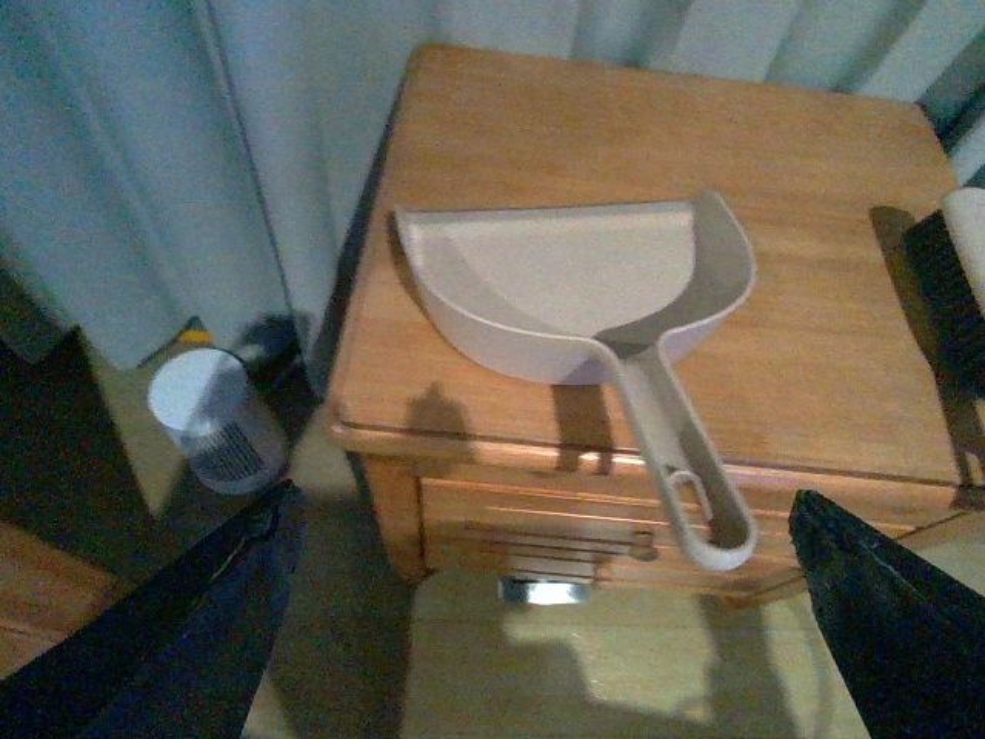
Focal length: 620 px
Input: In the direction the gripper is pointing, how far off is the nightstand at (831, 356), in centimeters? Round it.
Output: 29 centimeters.
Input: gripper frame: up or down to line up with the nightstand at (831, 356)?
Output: Down.
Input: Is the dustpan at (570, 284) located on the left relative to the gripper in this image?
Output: No.
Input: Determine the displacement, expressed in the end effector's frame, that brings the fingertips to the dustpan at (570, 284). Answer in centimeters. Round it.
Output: Right: 5 centimeters, down: 9 centimeters and forward: 32 centimeters.
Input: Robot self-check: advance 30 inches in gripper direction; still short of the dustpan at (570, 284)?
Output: No.
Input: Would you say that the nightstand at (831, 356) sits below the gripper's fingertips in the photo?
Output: No.
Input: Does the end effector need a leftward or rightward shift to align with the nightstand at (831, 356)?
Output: Right.
